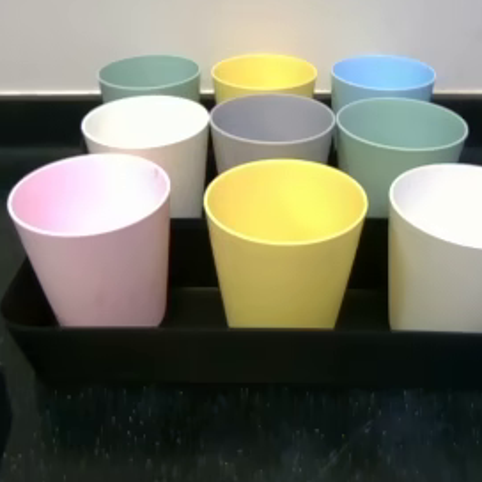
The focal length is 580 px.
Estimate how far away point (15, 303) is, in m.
0.286
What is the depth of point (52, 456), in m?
0.257
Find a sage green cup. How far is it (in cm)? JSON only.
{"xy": [383, 119], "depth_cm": 39.0}
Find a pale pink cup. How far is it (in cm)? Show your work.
Location: (89, 204)
Edges: (88, 155), (88, 325)
Apparent span = 325 − 155 = 170 px
Physical span ≈ 8.6 cm
Depth = focal length × physical span ÷ apparent span = 580 × 8.6 ÷ 170 = 29.3 cm
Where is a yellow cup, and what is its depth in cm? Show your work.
Location: (286, 206)
Edges: (285, 160), (285, 326)
Apparent span = 326 − 160 = 166 px
Physical span ≈ 8.8 cm
Depth = focal length × physical span ÷ apparent span = 580 × 8.8 ÷ 166 = 30.7 cm
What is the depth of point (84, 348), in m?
0.273
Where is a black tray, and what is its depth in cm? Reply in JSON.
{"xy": [190, 349], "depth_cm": 27.5}
